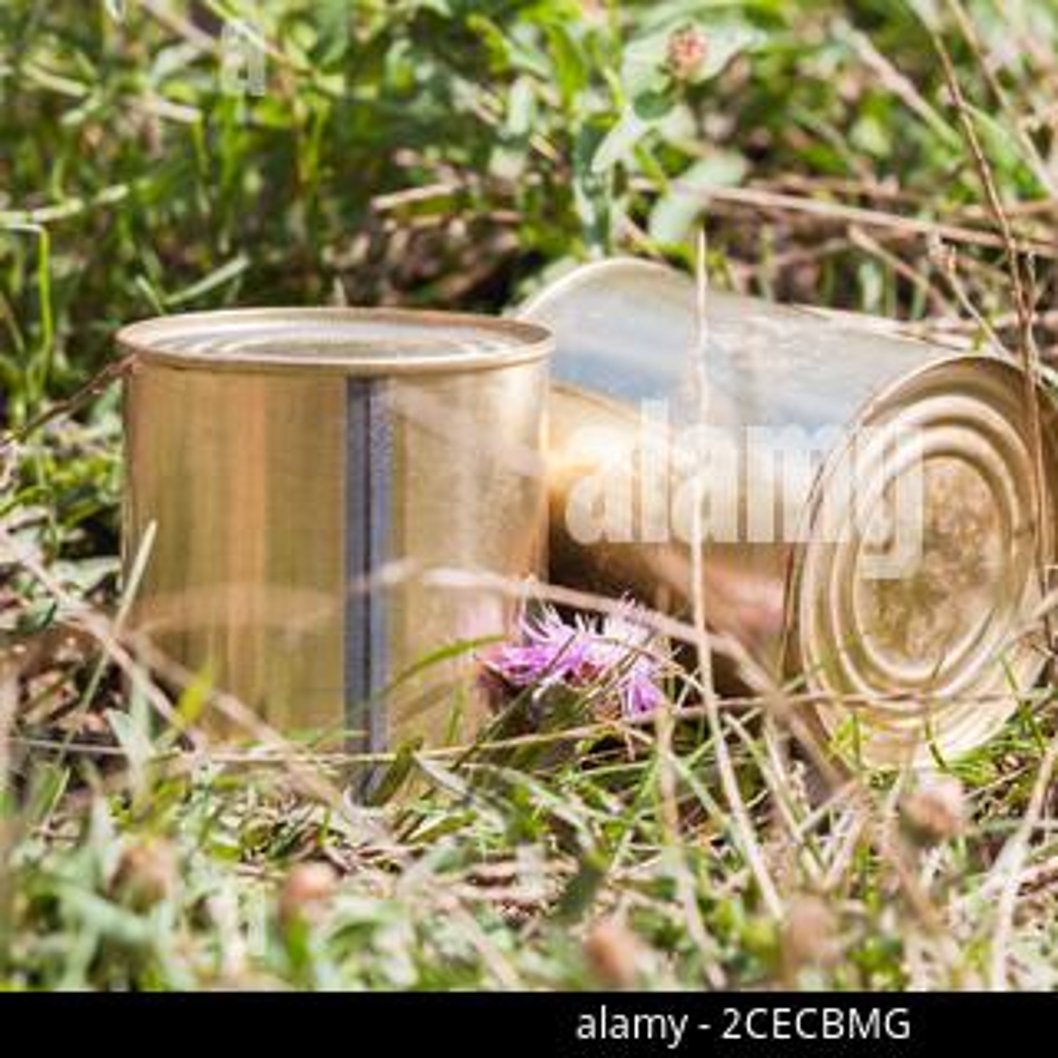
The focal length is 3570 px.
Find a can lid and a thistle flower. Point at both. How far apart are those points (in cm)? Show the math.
Can lid: pixel (335, 342), depth ~ 61.9 cm
Thistle flower: pixel (583, 659), depth ~ 60.8 cm
Gap across the image ~ 7.0 cm
Depth gap = 61.9 - 60.8 = 1.1 cm
Distance = sqrt(gap across the image**2 + depth gap**2) = sqrt(7.0**2 + 1.1**2) = 7.1 cm
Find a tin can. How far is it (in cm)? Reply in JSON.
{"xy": [811, 500], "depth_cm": 60.6}
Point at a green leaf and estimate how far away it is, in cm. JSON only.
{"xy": [689, 200], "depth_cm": 73.9}
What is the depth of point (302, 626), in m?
0.595
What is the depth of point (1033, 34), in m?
0.778
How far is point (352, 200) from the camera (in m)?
0.762
